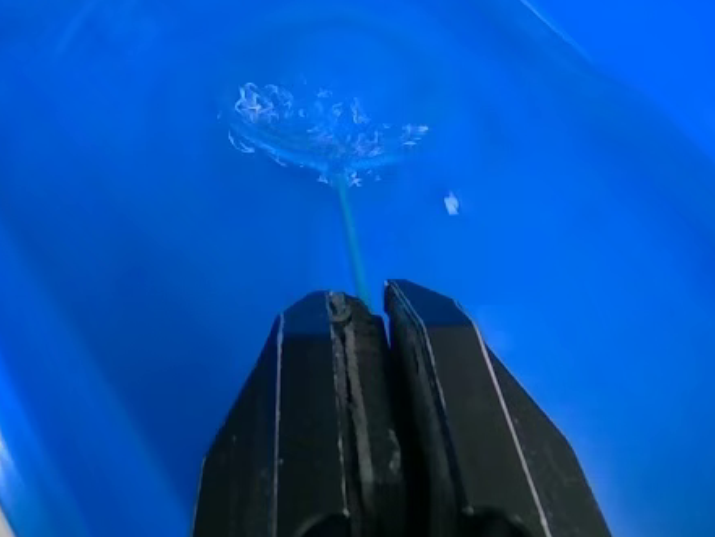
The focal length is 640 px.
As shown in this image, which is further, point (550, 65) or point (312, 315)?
point (550, 65)

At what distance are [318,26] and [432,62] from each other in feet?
0.117

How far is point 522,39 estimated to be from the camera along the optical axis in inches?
7.68

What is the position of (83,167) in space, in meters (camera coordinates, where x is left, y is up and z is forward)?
(0.074, 0.027, 0.167)

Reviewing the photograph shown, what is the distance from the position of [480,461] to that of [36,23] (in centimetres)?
18.5

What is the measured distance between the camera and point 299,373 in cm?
6.7

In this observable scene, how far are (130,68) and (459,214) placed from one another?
102 mm

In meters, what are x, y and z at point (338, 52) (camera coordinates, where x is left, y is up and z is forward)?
(0.006, 0.064, 0.187)

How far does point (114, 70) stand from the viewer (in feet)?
0.586

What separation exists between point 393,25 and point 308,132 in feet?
0.155

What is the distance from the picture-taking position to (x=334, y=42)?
188 millimetres

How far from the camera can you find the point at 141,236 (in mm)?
160

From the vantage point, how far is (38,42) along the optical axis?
17.9 centimetres

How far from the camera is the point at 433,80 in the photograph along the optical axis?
0.187 meters

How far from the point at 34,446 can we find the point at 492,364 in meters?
0.069

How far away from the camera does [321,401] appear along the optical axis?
0.064m

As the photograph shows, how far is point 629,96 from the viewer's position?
0.616ft

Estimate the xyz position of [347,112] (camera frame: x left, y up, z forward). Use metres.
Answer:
(0.003, 0.044, 0.179)

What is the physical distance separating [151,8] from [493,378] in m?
0.167
